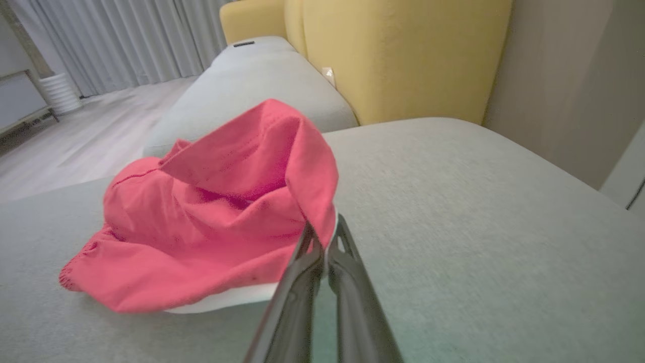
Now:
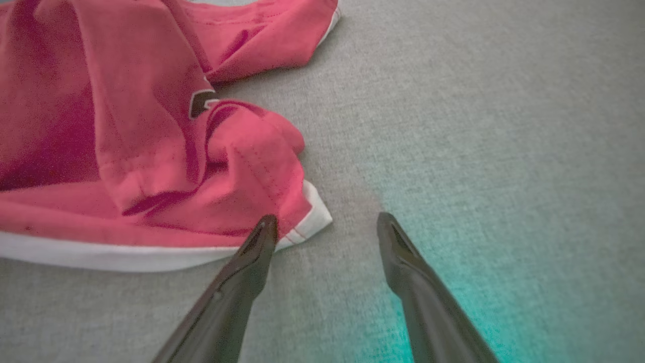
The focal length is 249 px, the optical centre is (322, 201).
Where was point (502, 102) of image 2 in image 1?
[418, 297]
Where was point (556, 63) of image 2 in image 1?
[457, 260]
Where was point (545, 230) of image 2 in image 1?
out of view
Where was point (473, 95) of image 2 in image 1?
[400, 290]
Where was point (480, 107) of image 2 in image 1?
[404, 301]
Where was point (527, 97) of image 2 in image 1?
[435, 293]
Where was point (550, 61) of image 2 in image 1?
[454, 258]
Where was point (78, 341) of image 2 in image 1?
out of view
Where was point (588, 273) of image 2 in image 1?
out of view
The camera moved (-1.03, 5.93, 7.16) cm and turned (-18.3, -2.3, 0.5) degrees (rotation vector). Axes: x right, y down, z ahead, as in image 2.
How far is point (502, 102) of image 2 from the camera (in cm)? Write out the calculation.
Same point in image 1: (418, 297)
Lens distortion: small
Without the rotation = (418, 297) rotated by (18.3, 2.3, -0.5) degrees = (423, 213)
Shift in y = 213 − 102 = 111 px
Pixels from centre = 213 − 201 = 12 px
Depth = (focal length × move down − pixels from centre × move ahead) / shift = (249 × 5.93 − 12 × 7.16) / 111 = (1476.57 − 85.92) / 111 = 1390.65 / 111 = 12.5 cm
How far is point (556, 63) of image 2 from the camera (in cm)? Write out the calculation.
Same point in image 1: (457, 260)
Lens distortion: too large to triangulate
Depth ≈ 13.2 cm
